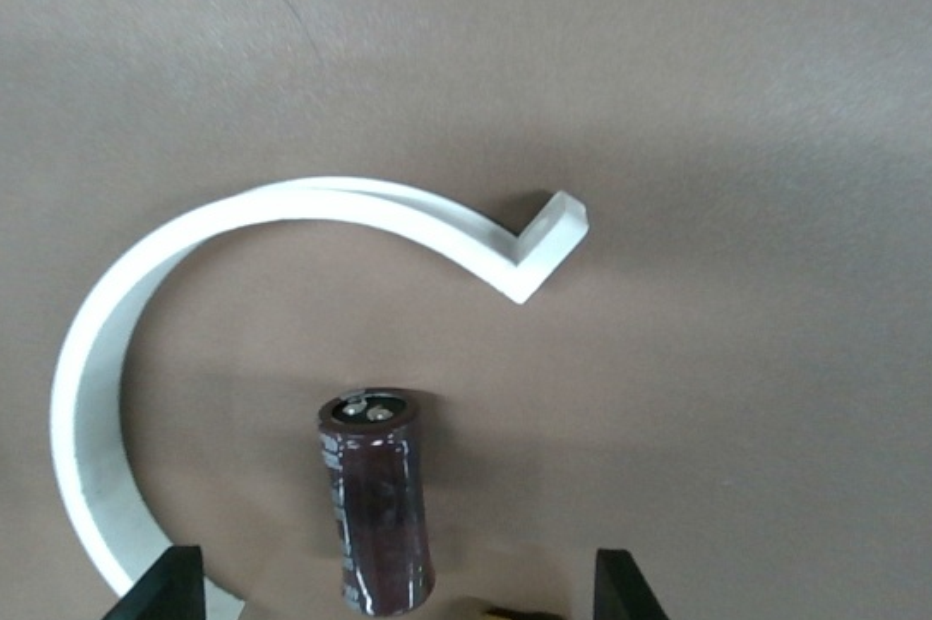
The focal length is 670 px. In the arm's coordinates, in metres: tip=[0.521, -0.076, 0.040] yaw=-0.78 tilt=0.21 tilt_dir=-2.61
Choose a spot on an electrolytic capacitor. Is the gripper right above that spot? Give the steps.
Electrolytic capacitor: pixel (379, 506)
Going straight down, the gripper lands at: (408, 528)
Offset right in the image ≈ -0.007 m
Offset up in the image ≈ 0.009 m
Image right, in the arm's axes = (cos(yaw), sin(yaw)) = (cos(-0.78), sin(-0.78)) = (0.711, -0.703)
Image up, in the arm's axes = (-sin(yaw), cos(yaw)) = (0.703, 0.711)
Move = offset right × image right + offset up × image up = -0.007 × (0.711, -0.703) + 0.009 × (0.703, 0.711) = (0.001, 0.011) m
Target = tip + move = (0.521, -0.076) + (0.001, 0.011) = (0.522, -0.065) m
Distance to move = √(0.001² + 0.011²) = 0.011 m
Lined up (within 0.02 m)? 0.011 < 0.02, so yes
